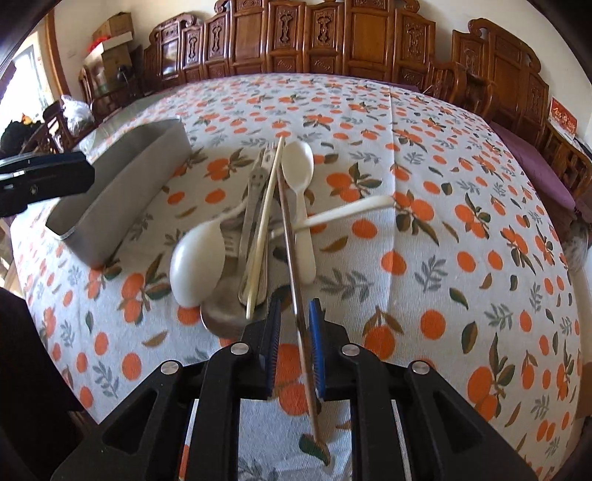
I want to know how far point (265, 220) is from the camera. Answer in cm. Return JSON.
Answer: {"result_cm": 16.8}
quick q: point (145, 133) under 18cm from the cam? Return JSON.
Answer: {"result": false}
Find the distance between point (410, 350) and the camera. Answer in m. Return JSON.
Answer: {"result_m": 0.121}
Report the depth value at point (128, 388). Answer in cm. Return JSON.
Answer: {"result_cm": 10.6}
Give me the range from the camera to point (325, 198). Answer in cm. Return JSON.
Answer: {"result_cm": 19.9}
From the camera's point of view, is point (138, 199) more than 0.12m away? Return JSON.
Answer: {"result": true}
